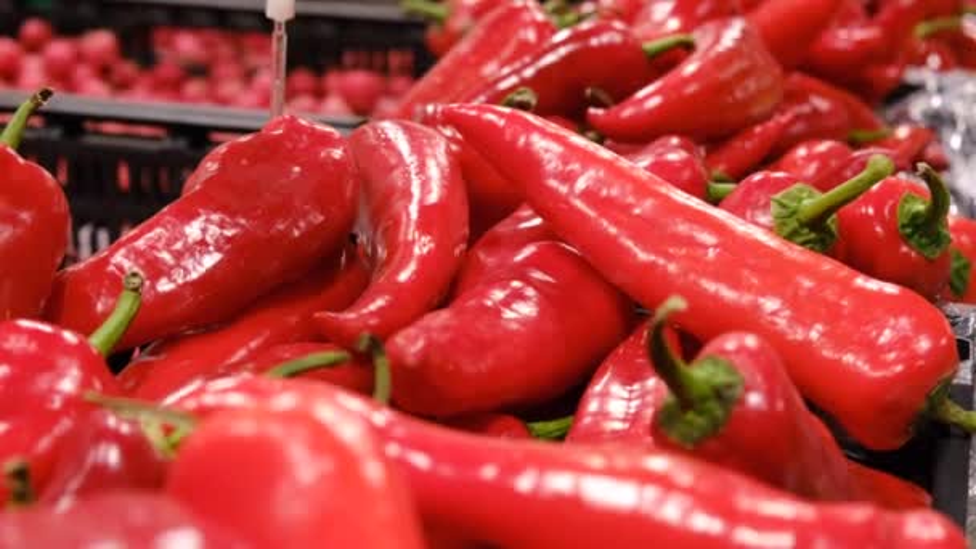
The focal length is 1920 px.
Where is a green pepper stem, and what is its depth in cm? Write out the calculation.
Location: (845, 191)
Edges: (798, 222), (893, 162)
Size in pixels = sqrt((893 - 798)**2 + (222 - 162)**2) = 112 px
Physical size ~ 3.8 cm
Depth = focal length * physical size / size in pixels = 1920 * 3.8 / 112 = 65.1 cm
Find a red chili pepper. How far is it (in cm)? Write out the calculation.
Location: (755, 288)
Edges: (442, 109), (967, 418)
Size in pixels = sqrt((967 - 442)**2 + (418 - 109)**2) = 609 px
Physical size ~ 20.0 cm
Depth = focal length * physical size / size in pixels = 1920 * 20.0 / 609 = 63.1 cm
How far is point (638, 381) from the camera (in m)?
0.614
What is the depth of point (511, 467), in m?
0.501
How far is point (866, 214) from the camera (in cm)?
68.6
